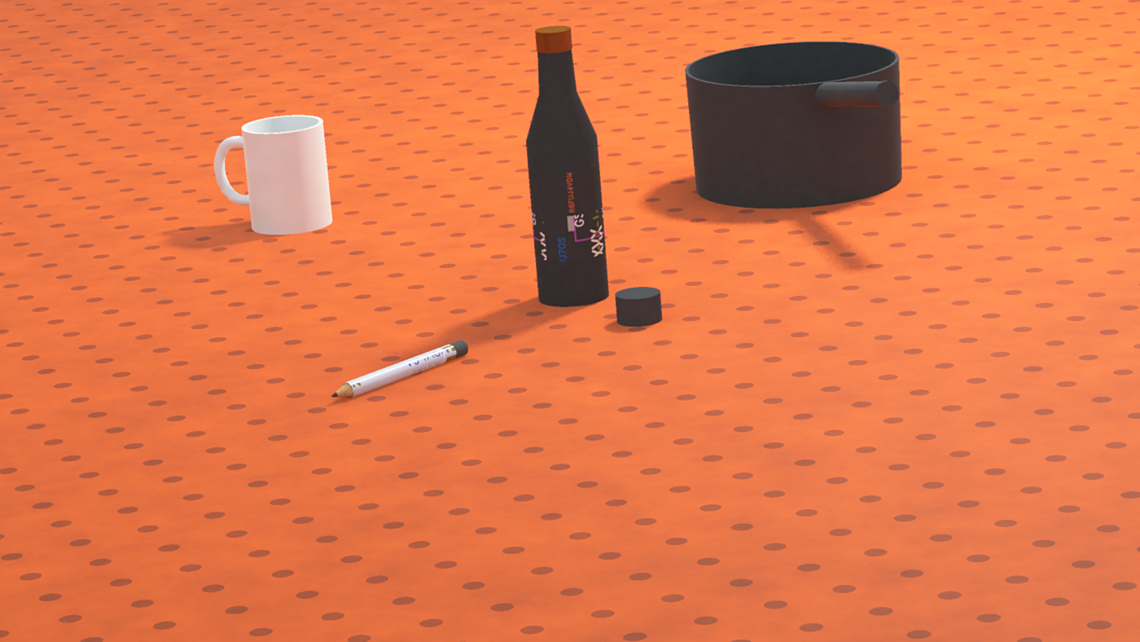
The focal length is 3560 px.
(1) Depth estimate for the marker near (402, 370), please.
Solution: Approximately 281cm.
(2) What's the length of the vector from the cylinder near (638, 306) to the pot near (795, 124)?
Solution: Approximately 39cm.
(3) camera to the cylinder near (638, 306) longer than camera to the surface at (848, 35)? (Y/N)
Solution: N.
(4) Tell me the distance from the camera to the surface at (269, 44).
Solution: Approximately 422cm.
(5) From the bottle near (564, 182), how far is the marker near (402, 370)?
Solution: Approximately 25cm.
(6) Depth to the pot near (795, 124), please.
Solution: Approximately 323cm.
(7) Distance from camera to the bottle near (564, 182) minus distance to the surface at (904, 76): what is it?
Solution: Approximately -82cm.
